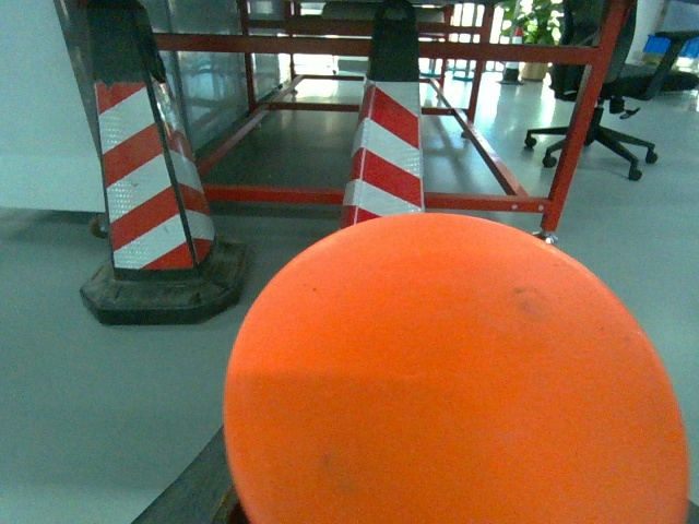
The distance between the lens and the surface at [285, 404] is 71 millimeters.
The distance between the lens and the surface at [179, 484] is 77 millimeters.
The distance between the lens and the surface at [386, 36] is 883 millimeters.
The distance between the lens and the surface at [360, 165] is 976 millimeters.
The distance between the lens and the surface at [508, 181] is 1523 millimeters.
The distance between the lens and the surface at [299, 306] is 78 millimeters.
